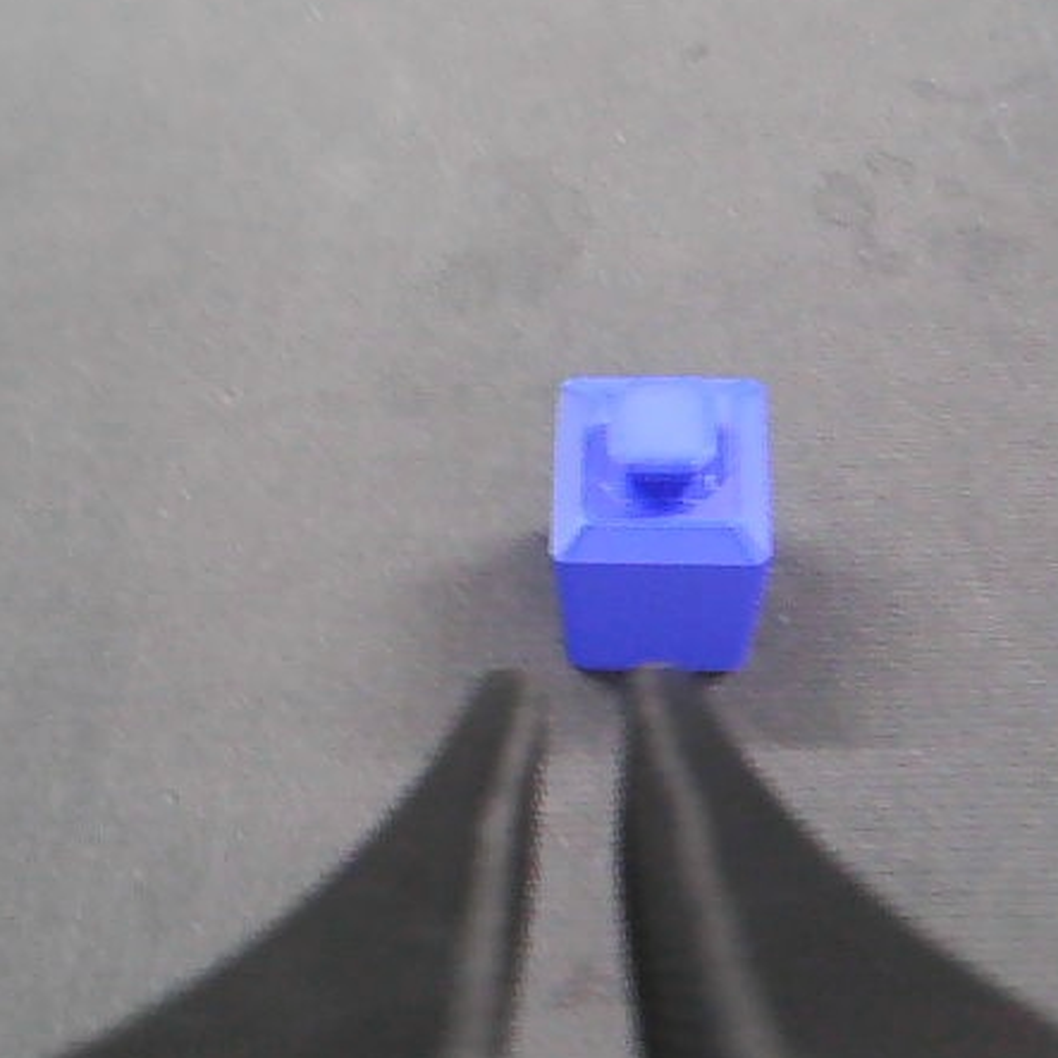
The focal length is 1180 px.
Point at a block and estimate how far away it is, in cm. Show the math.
Position in the image: (665, 481)
Edge pixels: (552, 524), (772, 524)
Apparent size = 772 - 552 = 220 px
Actual size ≈ 4.6 cm
Distance from the camera = focal length · actual size / apparent size = 1180 · 4.6 / 220 = 24.7 cm
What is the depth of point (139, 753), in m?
0.296
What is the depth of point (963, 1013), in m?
0.063
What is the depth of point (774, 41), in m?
0.416
